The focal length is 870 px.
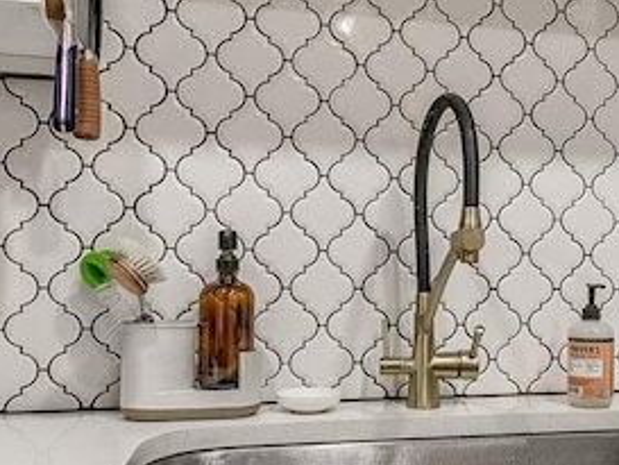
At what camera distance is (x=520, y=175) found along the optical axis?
138cm

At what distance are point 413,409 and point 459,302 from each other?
204 millimetres

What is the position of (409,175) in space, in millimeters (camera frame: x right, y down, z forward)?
(159, -88, 1360)

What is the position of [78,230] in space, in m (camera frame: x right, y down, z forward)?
(-0.32, 0.00, 1.30)

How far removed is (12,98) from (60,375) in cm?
39

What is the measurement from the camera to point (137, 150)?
132 cm

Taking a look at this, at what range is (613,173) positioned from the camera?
4.59ft

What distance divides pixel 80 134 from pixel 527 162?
0.70 meters

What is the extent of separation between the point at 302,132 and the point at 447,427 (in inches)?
19.4

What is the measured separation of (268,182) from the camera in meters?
1.33

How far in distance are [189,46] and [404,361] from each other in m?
0.56

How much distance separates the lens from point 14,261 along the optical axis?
1288mm

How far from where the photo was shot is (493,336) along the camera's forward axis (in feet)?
4.47

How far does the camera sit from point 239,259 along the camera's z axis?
4.27ft

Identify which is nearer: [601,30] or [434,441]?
[434,441]

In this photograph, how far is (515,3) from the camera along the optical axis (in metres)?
1.40

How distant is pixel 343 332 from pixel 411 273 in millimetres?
140

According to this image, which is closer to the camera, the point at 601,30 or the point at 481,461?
the point at 481,461

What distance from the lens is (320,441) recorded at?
3.87ft

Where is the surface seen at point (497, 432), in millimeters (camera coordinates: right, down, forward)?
(271, 289, 1215)
